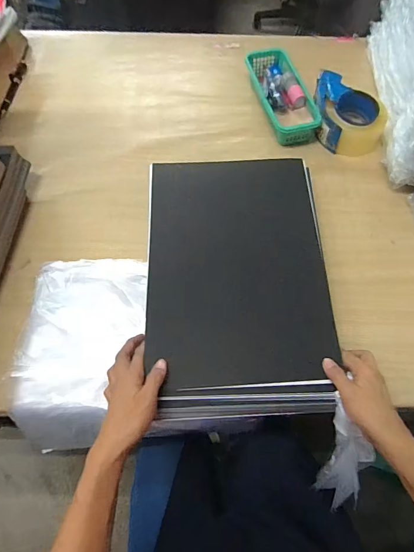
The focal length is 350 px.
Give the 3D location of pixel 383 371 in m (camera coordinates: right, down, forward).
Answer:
(0.256, 0.138, 0.476)

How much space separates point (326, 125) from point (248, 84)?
7.50 inches

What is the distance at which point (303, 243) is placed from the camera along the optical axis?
1.691 feet

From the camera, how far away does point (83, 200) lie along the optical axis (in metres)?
0.661

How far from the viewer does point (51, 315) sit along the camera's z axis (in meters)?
0.515

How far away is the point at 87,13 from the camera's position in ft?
7.122

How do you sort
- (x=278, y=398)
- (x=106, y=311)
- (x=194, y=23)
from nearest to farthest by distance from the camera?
(x=278, y=398) < (x=106, y=311) < (x=194, y=23)

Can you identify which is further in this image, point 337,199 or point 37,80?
point 37,80

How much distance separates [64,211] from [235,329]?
1.251 feet

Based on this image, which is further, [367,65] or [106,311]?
[367,65]

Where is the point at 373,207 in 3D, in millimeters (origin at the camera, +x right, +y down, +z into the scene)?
(299, -121, 612)

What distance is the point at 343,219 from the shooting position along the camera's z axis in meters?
0.599

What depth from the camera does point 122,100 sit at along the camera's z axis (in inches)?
32.47

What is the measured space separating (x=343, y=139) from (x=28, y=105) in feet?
2.152

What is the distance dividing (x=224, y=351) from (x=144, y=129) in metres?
0.501

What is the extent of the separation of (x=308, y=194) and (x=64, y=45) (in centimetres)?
71.7

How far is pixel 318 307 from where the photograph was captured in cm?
47.1

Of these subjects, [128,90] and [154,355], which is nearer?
[154,355]

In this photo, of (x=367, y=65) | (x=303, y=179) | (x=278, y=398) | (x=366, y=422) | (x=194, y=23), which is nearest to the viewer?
(x=366, y=422)

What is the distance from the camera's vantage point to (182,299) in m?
0.493

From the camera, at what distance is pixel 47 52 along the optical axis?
887mm

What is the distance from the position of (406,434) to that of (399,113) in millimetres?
535

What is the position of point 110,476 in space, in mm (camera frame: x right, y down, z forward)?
(-100, 212, 365)
